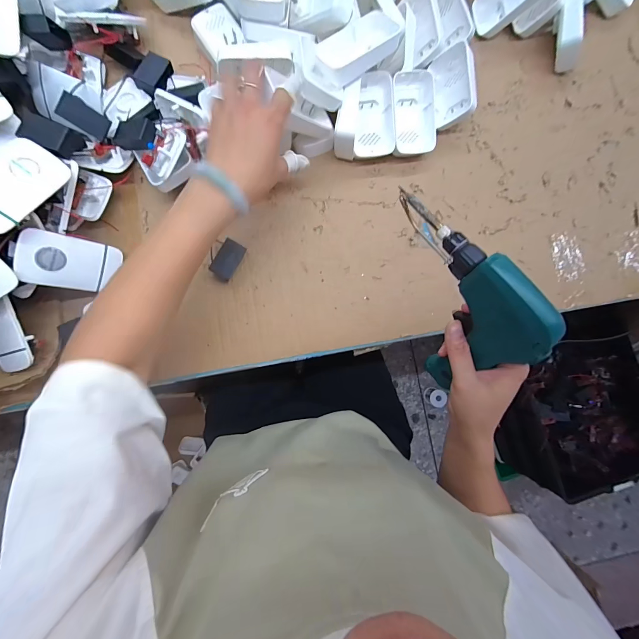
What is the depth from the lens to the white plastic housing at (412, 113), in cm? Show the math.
Opposite edges: (413, 69), (415, 156)
Real size across the line of sight ≈ 11.8 cm
Apparent size = √((415 − 413)² + (156 − 69)²) = 87 px
Focal length ≈ 300 px
Distance = focal length × real size / apparent size = 300 × 11.8 / 87 = 40.7 cm
